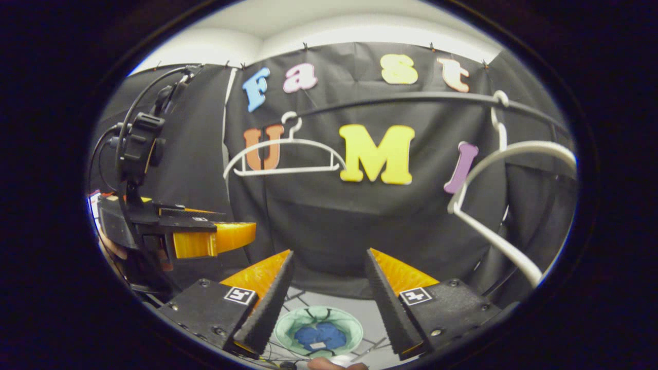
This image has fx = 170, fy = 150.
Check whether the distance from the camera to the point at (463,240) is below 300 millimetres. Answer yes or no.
No
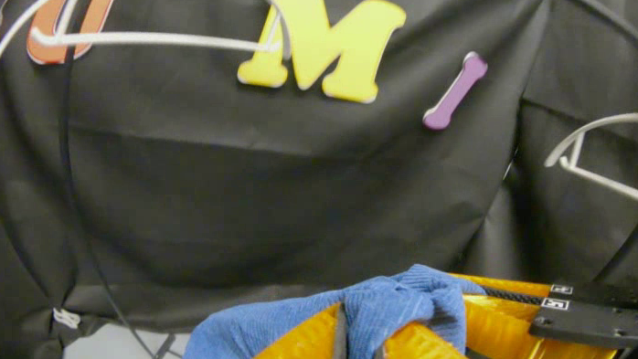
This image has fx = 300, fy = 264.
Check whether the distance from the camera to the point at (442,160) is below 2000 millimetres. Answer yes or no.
Yes
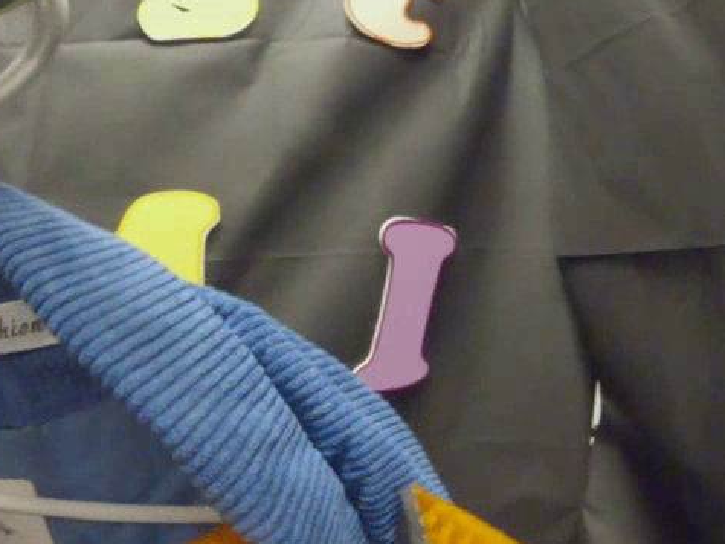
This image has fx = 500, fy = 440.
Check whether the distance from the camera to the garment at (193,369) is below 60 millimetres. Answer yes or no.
No
